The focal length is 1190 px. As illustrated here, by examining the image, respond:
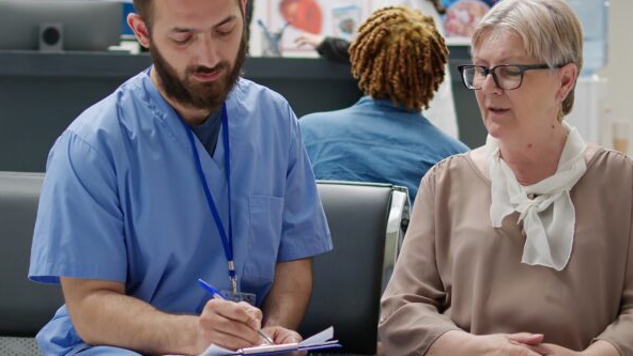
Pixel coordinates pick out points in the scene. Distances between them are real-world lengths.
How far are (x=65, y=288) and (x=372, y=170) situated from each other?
1.01 metres

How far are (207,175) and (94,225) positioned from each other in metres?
0.20

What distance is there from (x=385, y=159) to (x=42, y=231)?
104cm

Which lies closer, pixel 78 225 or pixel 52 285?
pixel 78 225

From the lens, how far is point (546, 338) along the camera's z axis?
1.95m

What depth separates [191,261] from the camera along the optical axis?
72.6 inches

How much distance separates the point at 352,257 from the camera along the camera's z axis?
2.20 metres

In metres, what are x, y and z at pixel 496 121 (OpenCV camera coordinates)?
(0.30, -0.10, 2.01)

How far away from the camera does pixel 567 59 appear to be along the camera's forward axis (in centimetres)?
202

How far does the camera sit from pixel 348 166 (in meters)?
2.66

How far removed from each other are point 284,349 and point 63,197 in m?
0.42

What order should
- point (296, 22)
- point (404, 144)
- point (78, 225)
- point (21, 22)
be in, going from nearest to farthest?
1. point (78, 225)
2. point (404, 144)
3. point (21, 22)
4. point (296, 22)

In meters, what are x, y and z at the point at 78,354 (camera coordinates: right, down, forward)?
(-0.37, 0.27, 1.81)

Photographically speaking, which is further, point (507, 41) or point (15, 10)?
point (15, 10)

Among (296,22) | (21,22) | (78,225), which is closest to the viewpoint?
(78,225)

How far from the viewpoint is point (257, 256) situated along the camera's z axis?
6.20 ft

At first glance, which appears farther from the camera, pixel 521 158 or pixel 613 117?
pixel 613 117

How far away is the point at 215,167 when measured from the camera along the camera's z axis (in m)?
1.87

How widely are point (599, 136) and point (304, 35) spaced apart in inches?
126

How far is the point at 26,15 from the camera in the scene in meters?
4.72

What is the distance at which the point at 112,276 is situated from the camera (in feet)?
5.83

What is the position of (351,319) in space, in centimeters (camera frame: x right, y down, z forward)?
(6, 26, 218)

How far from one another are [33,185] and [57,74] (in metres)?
2.18
